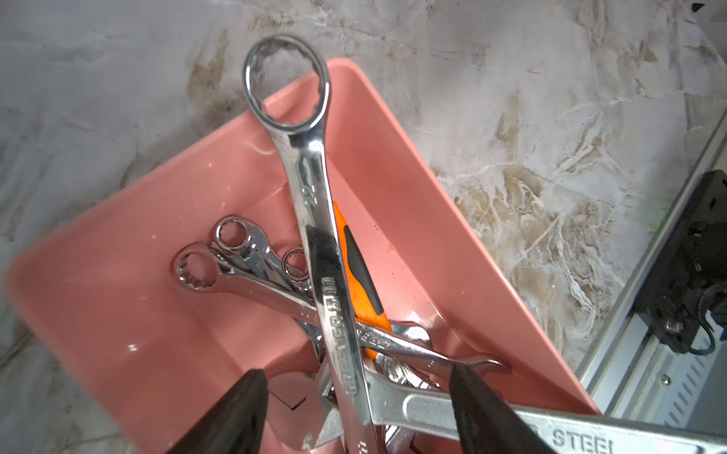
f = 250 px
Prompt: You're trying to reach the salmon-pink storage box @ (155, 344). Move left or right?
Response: left

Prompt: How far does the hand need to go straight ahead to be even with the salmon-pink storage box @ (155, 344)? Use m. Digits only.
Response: 0.025

